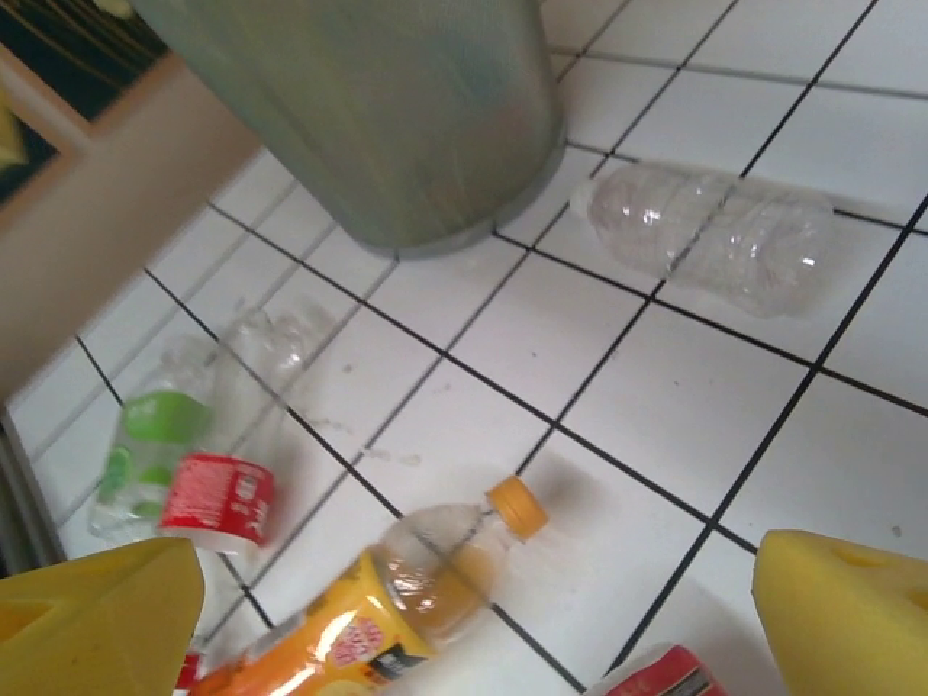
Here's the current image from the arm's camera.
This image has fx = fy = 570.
I'm about to grab the green label at x=160, y=416. How wide is it, in mm? No need to be exact.
about 36 millimeters
Along whichever side is longest, how long is the green label at x=160, y=416, in mm? No need to be exact.
about 56 millimeters
What's the range from the camera to the green label at x=160, y=416, in mm? No need to be exact.
about 402 millimeters
